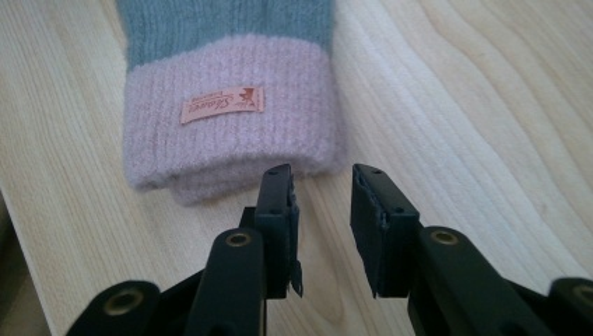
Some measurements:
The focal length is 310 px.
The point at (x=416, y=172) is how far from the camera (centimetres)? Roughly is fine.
14 centimetres
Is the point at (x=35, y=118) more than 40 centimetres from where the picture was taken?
no
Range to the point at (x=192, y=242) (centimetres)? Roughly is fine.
14 centimetres
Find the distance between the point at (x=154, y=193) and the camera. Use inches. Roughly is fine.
6 inches
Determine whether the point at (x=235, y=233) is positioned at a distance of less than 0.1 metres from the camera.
yes
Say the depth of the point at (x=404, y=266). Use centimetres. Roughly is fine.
7 centimetres
